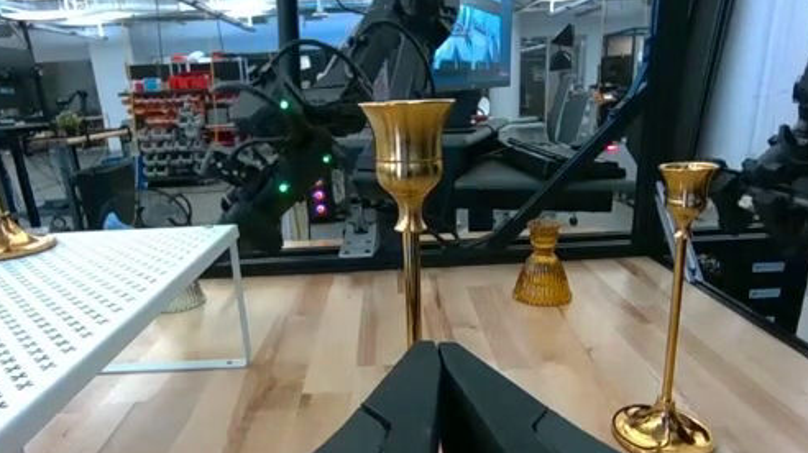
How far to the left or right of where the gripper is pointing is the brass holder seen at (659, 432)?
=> 7.2 in to the right
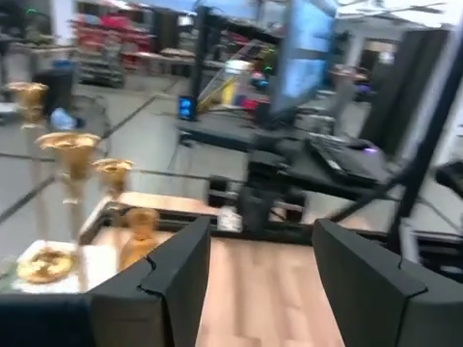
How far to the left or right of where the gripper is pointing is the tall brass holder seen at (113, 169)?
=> 5.0 in to the left
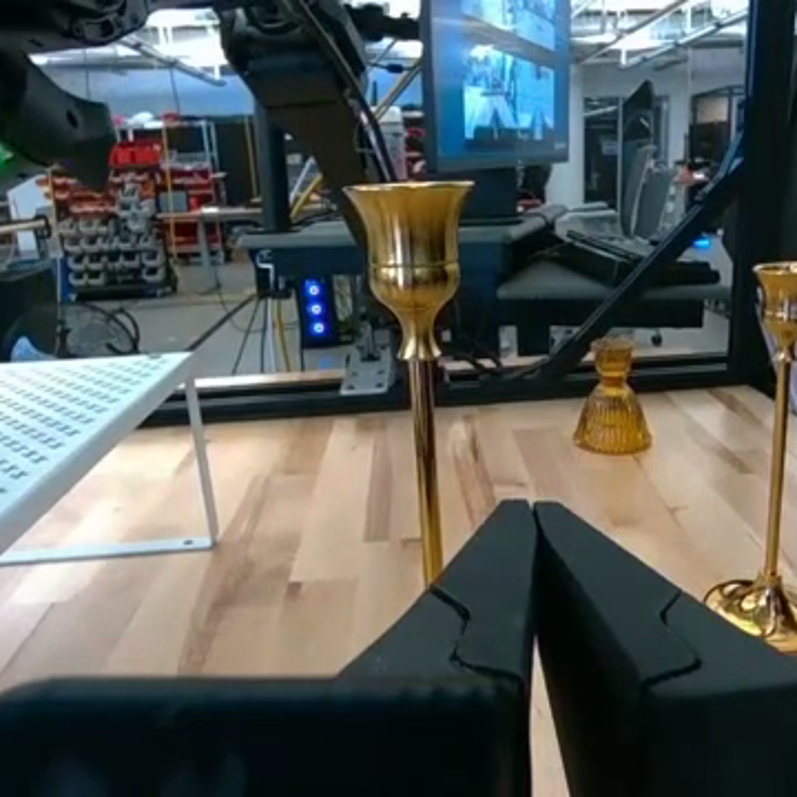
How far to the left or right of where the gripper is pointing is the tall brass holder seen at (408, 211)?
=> 1.0 in to the left
